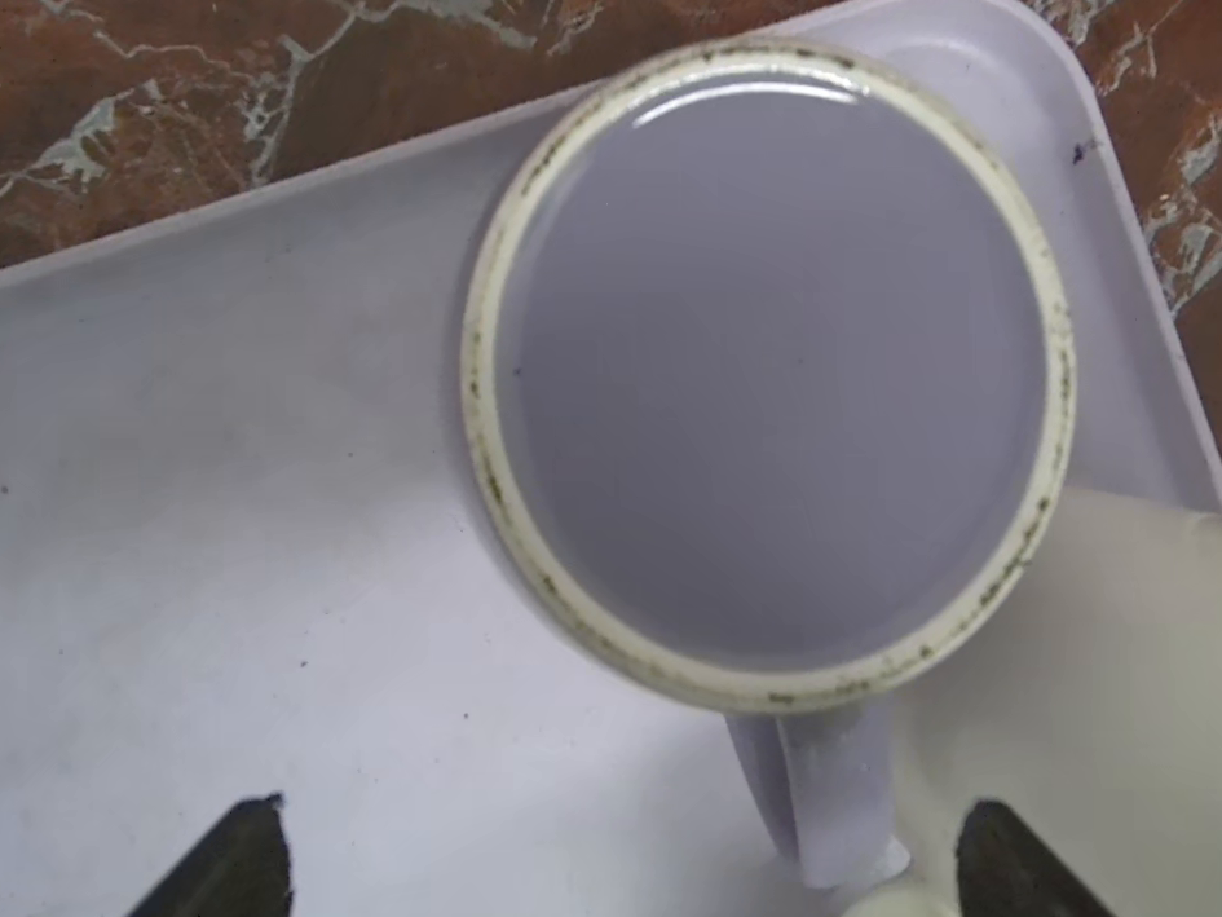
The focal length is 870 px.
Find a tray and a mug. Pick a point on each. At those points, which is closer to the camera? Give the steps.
Tray: at (150, 582), depth ≈ 17.4 cm
Mug: at (771, 361), depth ≈ 10.3 cm
Depths: 10.3 < 17.4
Closer to the camera: mug
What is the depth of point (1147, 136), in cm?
20.7
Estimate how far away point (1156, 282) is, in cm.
18.8
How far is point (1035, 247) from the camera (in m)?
0.11
